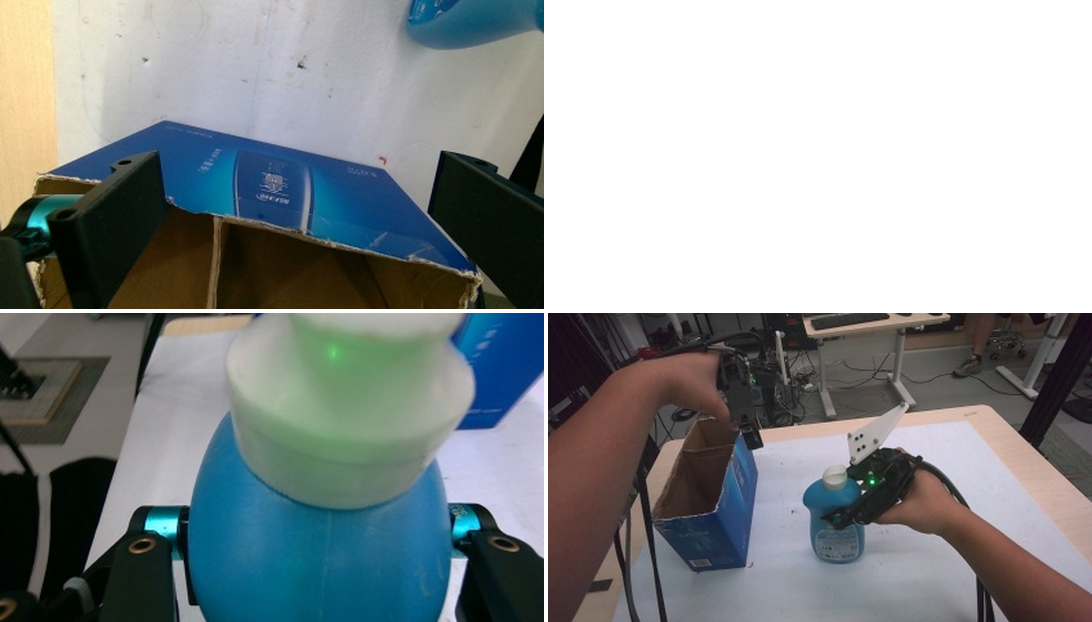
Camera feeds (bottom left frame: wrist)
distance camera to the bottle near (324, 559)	61 millimeters.
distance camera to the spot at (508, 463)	283 millimeters.
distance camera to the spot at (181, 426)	317 millimeters.
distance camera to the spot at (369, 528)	63 millimeters.
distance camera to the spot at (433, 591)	64 millimeters.
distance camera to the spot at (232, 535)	66 millimeters.
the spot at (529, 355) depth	241 millimeters.
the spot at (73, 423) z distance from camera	1268 millimeters.
